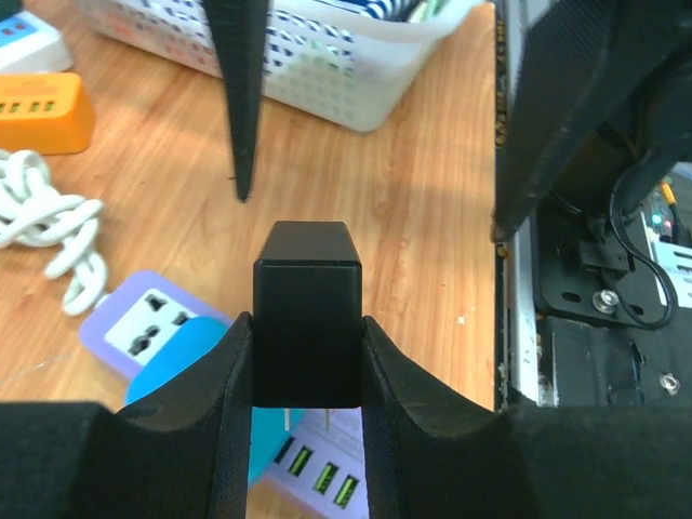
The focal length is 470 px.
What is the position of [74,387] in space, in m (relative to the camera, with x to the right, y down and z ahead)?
(-0.137, 0.065, 0.225)

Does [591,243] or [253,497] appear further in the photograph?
[591,243]

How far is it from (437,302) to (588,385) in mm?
90

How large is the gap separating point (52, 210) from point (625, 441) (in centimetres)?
26.7

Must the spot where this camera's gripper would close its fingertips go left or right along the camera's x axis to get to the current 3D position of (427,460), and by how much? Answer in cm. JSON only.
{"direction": "right", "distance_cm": 2.1}

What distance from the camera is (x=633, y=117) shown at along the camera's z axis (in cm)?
23.8

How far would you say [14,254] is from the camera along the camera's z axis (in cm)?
26.3

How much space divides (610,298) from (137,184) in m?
0.300

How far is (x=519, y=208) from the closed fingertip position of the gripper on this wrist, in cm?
7.5

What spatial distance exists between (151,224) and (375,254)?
14.1 cm

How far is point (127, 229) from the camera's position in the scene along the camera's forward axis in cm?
28.1

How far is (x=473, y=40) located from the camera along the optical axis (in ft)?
1.427

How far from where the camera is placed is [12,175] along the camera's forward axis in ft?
0.800

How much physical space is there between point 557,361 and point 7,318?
11.89 inches

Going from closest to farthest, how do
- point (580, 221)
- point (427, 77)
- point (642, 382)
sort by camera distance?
point (642, 382) < point (580, 221) < point (427, 77)

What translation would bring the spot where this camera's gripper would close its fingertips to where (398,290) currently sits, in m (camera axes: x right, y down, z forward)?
(0.041, -0.002, 0.127)

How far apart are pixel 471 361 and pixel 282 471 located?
121 mm

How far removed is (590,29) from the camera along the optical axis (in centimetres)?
12.6

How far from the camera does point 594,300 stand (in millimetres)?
277

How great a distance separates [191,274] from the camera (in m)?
0.269

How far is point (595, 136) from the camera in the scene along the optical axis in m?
0.273

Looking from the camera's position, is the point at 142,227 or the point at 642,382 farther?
the point at 142,227

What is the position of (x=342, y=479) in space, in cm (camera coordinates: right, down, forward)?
(-0.2, 8.9, 18.7)

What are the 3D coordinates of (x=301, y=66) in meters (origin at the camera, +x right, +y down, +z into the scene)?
(-0.030, -0.125, 0.303)

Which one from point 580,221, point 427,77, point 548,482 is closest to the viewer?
point 548,482

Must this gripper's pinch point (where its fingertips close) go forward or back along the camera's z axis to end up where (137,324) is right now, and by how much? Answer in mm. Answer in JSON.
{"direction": "forward", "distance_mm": 66}
